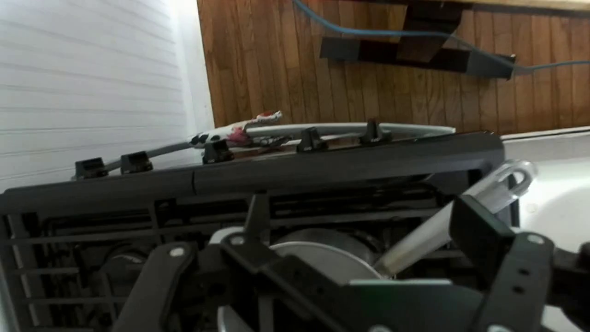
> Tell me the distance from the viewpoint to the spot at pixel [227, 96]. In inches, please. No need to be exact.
around 57in
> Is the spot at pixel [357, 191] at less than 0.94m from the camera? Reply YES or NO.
YES
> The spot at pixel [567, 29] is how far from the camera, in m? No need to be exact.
around 1.14m
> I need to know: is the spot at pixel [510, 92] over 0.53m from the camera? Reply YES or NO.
YES
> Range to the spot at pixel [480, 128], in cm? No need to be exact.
around 124cm
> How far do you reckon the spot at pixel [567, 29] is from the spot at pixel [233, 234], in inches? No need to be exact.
around 58in
